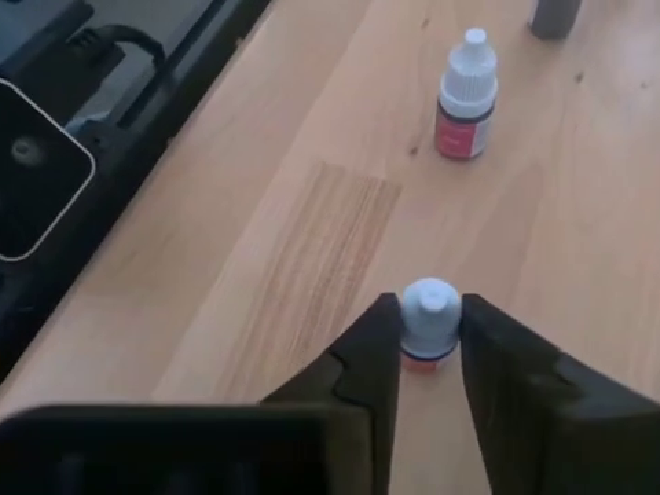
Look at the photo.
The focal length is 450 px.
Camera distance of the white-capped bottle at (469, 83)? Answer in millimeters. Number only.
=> 133
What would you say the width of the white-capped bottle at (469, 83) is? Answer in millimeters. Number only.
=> 17
